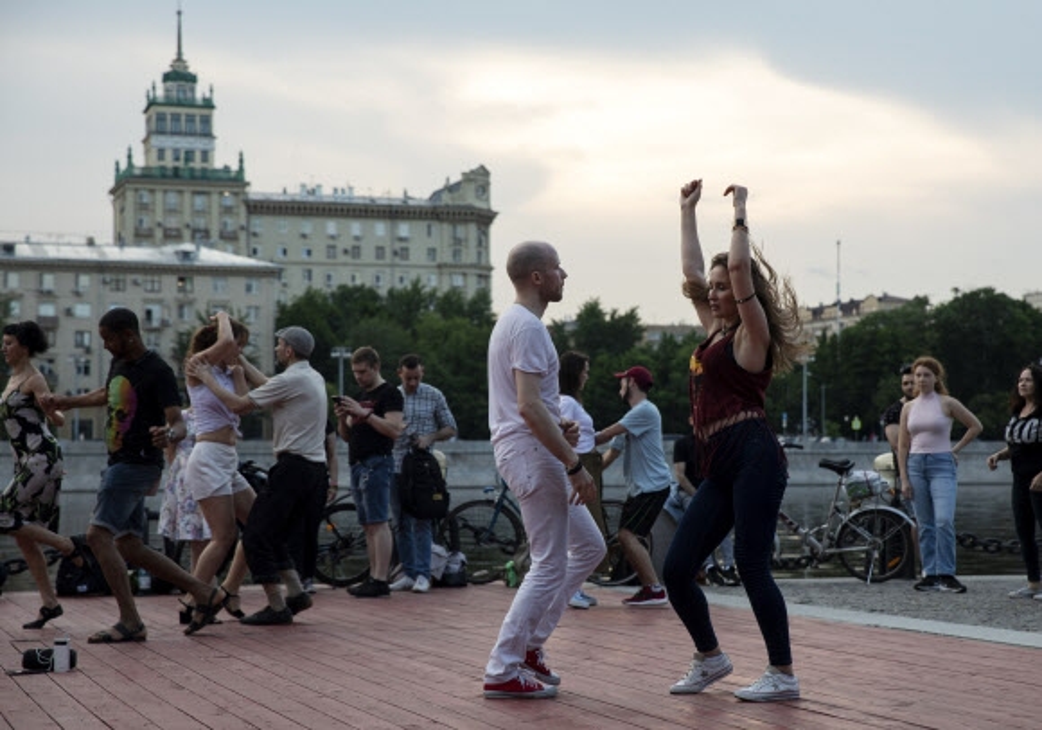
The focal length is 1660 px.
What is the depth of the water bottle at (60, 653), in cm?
818.8
